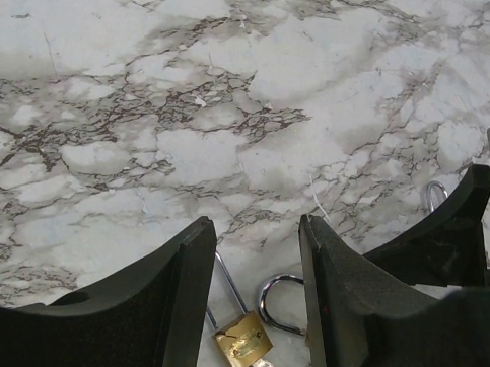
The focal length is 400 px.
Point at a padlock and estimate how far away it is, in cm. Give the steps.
Pixel: (242, 341)
Endpoints: (215, 332), (254, 312)
Size in the image = √((254 - 215)² + (332 - 312)²) = 44 px
True size ≈ 2.6 cm
Distance from the camera = focal length × true size / size in the image = 400 × 2.6 / 44 = 23.6 cm
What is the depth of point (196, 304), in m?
0.11
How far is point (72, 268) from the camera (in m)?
0.23
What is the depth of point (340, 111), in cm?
34.7
